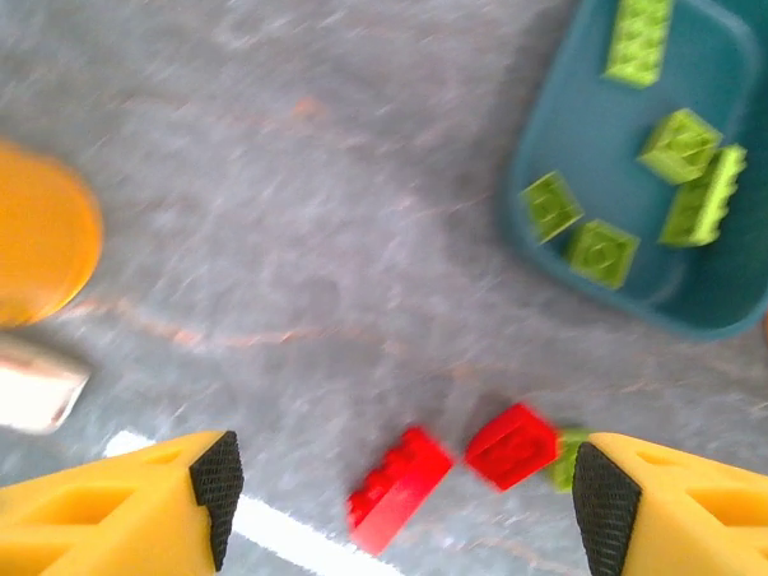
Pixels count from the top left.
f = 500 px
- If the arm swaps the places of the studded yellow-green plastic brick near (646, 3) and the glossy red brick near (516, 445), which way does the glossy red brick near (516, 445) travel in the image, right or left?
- Right.
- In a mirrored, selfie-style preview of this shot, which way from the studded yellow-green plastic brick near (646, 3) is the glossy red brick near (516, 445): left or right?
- Right.
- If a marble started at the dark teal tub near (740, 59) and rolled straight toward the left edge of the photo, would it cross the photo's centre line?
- Yes.
